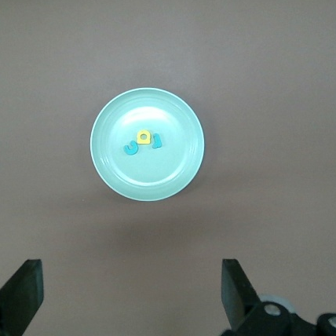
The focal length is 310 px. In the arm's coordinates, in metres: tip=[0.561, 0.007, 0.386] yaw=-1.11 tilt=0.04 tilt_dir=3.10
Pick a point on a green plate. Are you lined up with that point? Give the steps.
Green plate: pixel (157, 175)
Going straight down, the gripper lands at: (150, 159)
Error right in the picture ≈ 0.012 m
Error up in the picture ≈ -0.028 m
Picture right, in the arm's axes = (cos(yaw), sin(yaw)) = (cos(-1.11), sin(-1.11)) = (0.445, -0.896)
Picture up, in the arm's axes = (-sin(yaw), cos(yaw)) = (0.896, 0.445)
Move = error right × picture right + error up × picture up = 0.012 × (0.445, -0.896) + (-0.028) × (0.896, 0.445) = (-0.020, -0.023) m
New position = tip + move = (0.561, 0.007) + (-0.020, -0.023) = (0.541, -0.016) m
Distance to move = √((-0.020)² + (-0.023)²) = 0.030 m
Lined up (within 0.02 m)? 0.030 ≥ 0.02, so no
